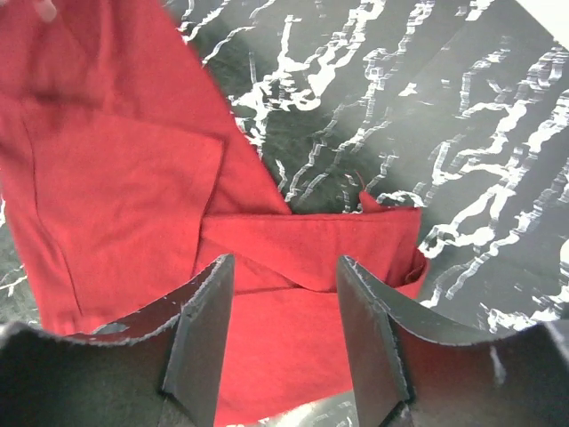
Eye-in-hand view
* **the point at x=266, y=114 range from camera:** 34.0 cm
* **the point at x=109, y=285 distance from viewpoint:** 34.0 cm
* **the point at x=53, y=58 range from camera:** 33.9 cm
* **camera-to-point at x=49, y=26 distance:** 33.7 cm
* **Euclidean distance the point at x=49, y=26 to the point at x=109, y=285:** 26.0 cm
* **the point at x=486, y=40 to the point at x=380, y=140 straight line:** 13.9 cm
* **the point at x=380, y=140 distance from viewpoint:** 33.9 cm
